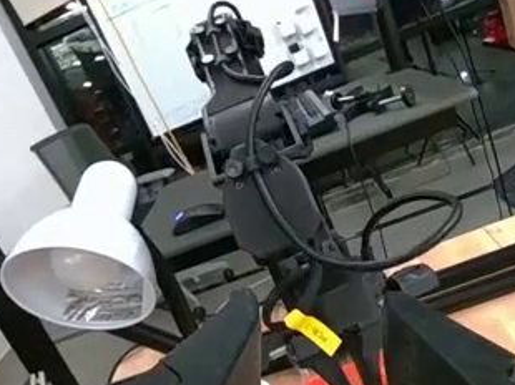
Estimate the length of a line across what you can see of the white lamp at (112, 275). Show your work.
Real size ≈ 12.5 cm
Endpoints: (50, 215), (150, 312)
Apparent size = sqrt((150 - 50)^2 + (312 - 215)^2) = 139 px
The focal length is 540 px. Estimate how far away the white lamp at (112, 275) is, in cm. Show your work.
Distance from the camera = focal length * real size / apparent size = 540 * 12.5 / 139 = 48.6 cm
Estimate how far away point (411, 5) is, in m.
3.311
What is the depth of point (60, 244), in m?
0.422
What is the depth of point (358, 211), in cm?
316.2
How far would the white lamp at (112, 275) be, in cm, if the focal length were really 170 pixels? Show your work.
Distance from the camera = focal length * real size / apparent size = 170 * 12.5 / 139 = 15.3 cm
